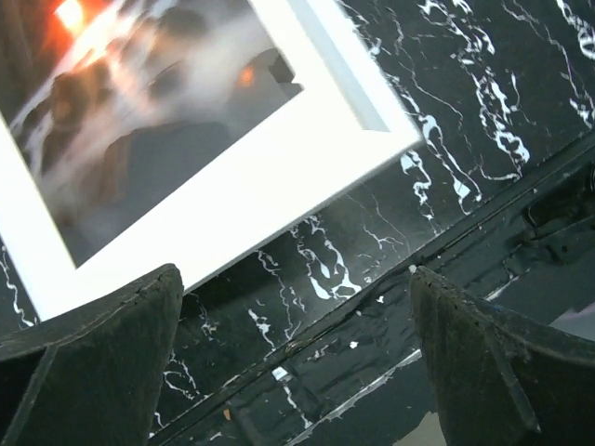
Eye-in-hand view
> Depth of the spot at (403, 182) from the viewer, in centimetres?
roughly 40.9 centimetres
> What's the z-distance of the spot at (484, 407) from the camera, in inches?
roughly 3.4 inches
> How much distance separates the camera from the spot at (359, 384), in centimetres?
roughly 37.8 centimetres
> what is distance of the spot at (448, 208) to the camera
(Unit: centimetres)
roughly 40.8 centimetres
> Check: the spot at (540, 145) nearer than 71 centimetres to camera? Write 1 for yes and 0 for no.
1
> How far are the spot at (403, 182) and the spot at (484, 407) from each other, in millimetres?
roughly 339 millimetres
